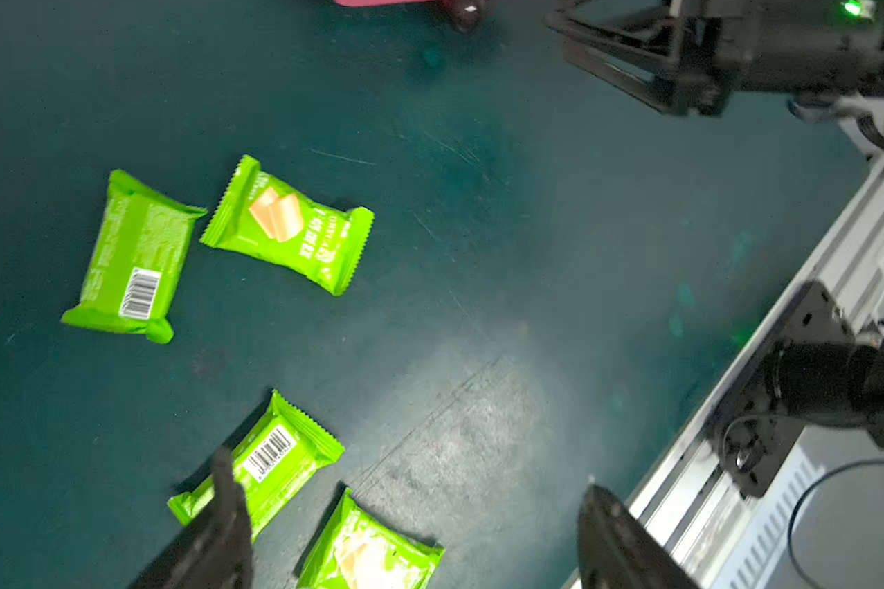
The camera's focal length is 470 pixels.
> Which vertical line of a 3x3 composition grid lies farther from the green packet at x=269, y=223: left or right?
right
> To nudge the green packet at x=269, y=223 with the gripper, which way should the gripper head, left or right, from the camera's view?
left
